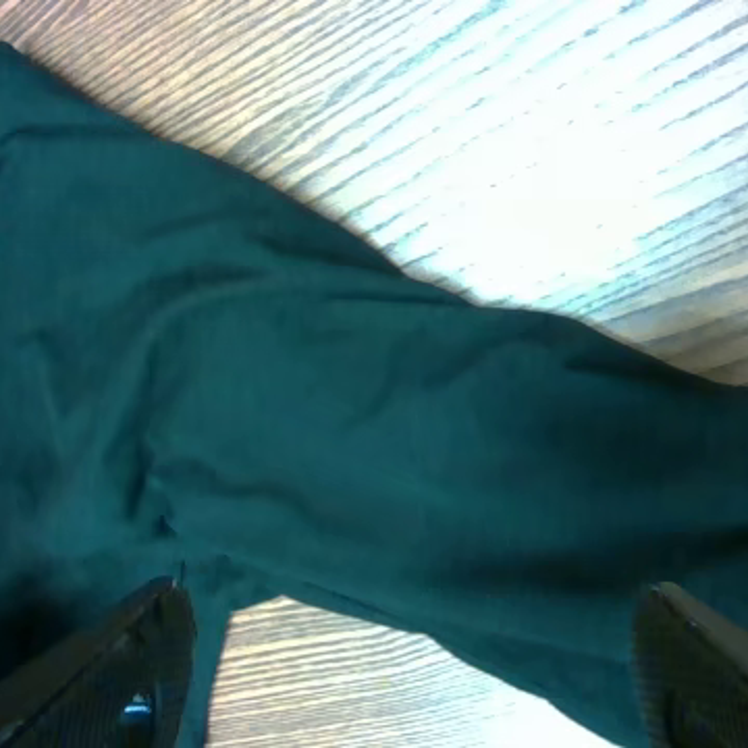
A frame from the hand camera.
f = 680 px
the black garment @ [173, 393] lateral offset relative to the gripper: left by 101mm
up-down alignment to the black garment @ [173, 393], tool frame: down by 56mm
